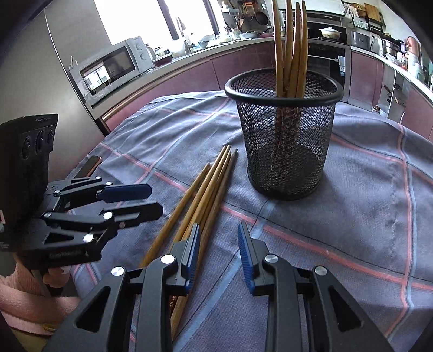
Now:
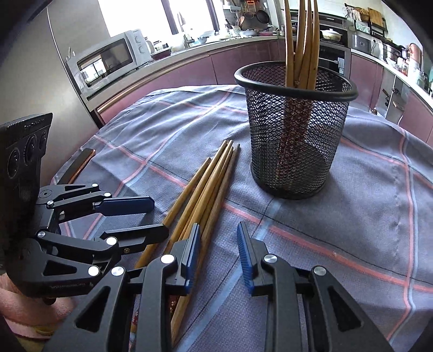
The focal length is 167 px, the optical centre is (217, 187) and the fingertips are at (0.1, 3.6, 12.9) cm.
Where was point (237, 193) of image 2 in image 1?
[234, 195]
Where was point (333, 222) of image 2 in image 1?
[326, 222]
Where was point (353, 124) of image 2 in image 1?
[349, 124]
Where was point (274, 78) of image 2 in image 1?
[265, 84]
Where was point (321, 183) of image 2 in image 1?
[314, 184]
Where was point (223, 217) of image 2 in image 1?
[221, 218]
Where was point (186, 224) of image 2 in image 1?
[187, 227]
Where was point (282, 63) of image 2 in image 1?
[272, 70]
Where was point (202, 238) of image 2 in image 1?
[201, 238]
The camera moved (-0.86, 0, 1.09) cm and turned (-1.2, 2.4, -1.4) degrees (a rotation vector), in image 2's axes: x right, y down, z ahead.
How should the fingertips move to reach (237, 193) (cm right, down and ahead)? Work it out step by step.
Match in image 1: (234, 195)
Lens distortion: small
Corrected for the turn = (234, 195) rotated by (1.2, -2.4, 1.4) degrees = (227, 192)
Shift in x = 227 - 237 = -10 px
Pixels from centre = 227 - 217 = 10 px
Depth = (focal length × move right - pixels from centre × move ahead) / shift = (167 × (-0.86) - 10 × 1.09) / (-10) = (-143.62 - 10.9) / (-10) = -154.52 / (-10) = 15.5 cm
Right of the camera = (x - centre x) × depth / focal length = (237 - 217) × 15.5 / 167 = 1.9 cm
Down from the camera = (y - centre y) × depth / focal length = (193 - 187) × 15.5 / 167 = 0.6 cm
From the fingertips = (right, down, depth) - fingertips = (1.9, 0.6, 15.5) - (0.1, 3.6, 12.9) = (1.8, -3.0, 2.6) cm
Would the fingertips close on that exact spot? no
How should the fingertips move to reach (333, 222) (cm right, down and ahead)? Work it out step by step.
Match in image 1: (326, 222)
Lens distortion: too large to triangulate
Depth ≈ 11.1 cm
Right of the camera ≈ 9.6 cm
Down from the camera ≈ 2.9 cm
From the fingertips = (right, down, depth) - fingertips = (9.6, 2.9, 11.1) - (0.1, 3.6, 12.9) = (9.5, -0.7, -1.8) cm
Would the fingertips close on that exact spot? no
